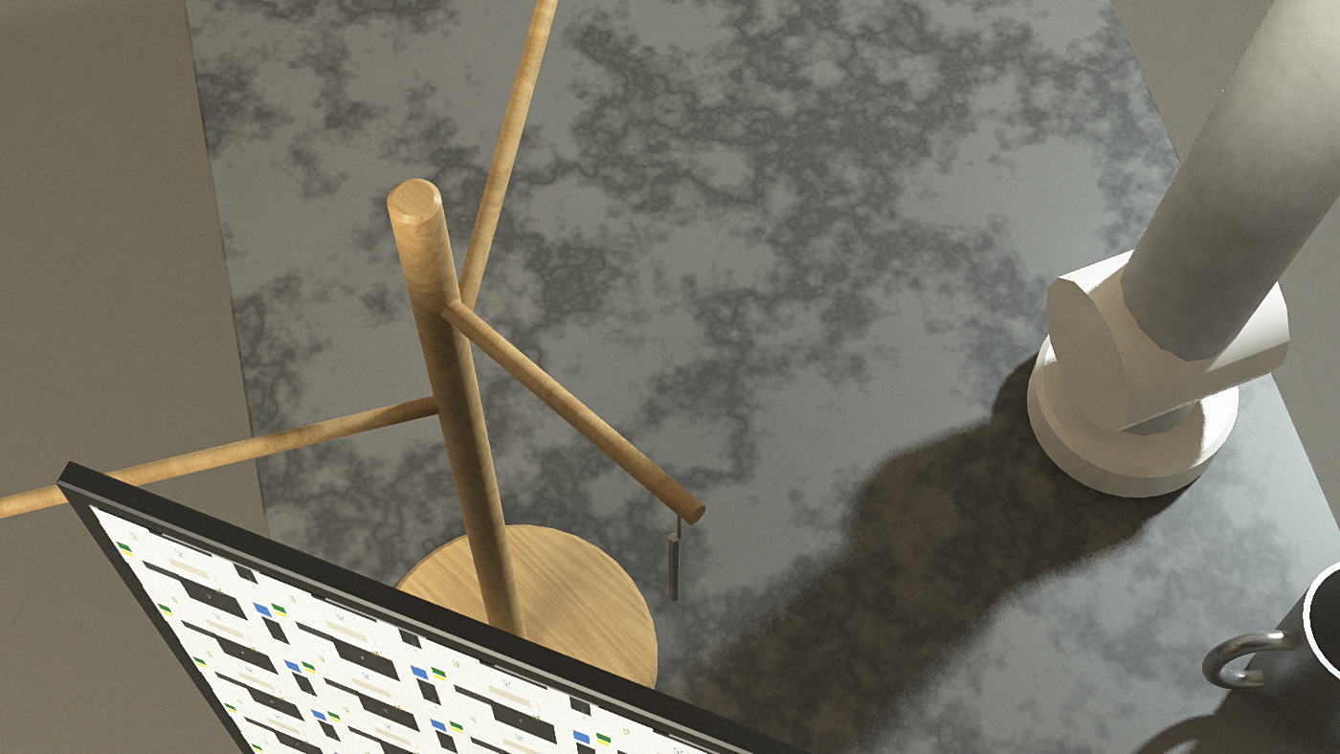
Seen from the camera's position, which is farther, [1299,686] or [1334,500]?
[1334,500]

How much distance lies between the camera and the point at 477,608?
1.033 metres

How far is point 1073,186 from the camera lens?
117.3 cm

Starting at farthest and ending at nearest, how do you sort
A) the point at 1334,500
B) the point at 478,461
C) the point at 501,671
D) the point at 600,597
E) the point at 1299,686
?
1. the point at 1334,500
2. the point at 600,597
3. the point at 1299,686
4. the point at 478,461
5. the point at 501,671

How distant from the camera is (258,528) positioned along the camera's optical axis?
6.273 ft

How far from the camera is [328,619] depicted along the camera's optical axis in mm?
579

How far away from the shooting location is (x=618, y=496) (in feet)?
3.539

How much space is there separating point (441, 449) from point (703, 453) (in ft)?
0.487

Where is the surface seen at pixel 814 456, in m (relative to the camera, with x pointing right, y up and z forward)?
(0.082, -0.045, 1.090)

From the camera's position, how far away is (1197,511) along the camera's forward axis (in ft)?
3.525

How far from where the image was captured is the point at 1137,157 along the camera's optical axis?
118.3 cm

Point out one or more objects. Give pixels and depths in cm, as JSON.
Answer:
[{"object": "mug", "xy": [1292, 670], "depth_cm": 95.8}]

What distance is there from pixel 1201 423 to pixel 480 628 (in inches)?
24.46

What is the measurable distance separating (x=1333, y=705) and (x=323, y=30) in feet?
2.383

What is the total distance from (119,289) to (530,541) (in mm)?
1125

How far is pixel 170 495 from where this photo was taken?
1929mm

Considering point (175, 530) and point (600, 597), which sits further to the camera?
point (600, 597)

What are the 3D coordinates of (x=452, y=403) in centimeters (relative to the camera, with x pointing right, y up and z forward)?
(-8.3, -1.0, 73.5)
